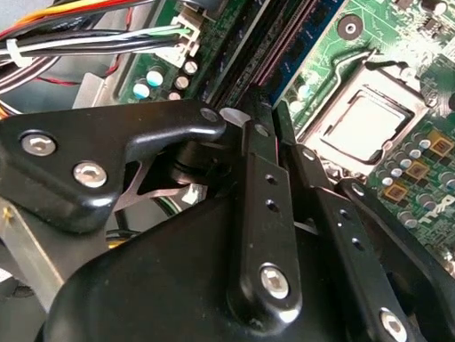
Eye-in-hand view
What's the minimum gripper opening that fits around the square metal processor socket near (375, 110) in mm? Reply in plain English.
55 millimetres

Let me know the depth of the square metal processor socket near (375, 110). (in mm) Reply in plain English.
180 millimetres from the camera.

